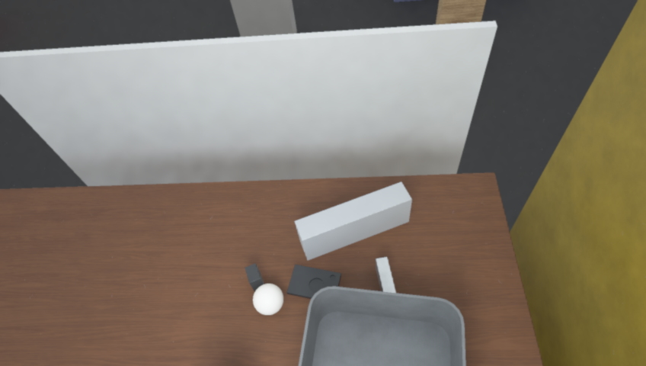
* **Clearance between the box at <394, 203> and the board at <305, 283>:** 0.6 in
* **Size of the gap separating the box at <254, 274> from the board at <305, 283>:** 1.8 in
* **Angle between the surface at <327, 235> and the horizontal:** 90 deg
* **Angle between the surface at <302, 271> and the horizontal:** 0 deg
